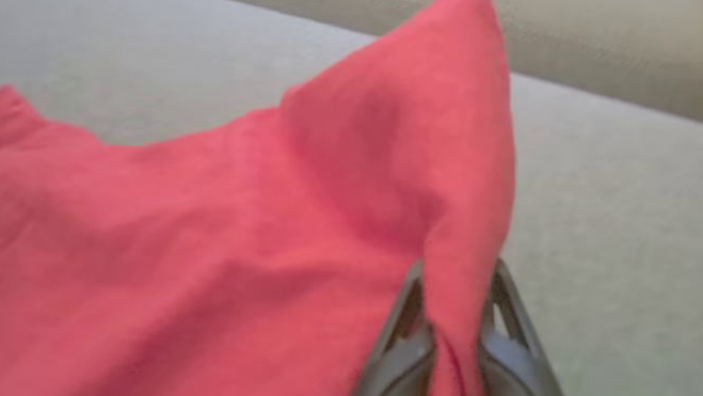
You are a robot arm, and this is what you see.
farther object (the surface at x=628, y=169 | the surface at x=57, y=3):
The surface at x=57, y=3.
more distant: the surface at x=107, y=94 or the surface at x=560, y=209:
The surface at x=107, y=94.
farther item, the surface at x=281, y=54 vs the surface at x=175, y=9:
The surface at x=175, y=9.
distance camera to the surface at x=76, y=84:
30 centimeters.
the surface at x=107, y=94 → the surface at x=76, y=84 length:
2 centimeters.
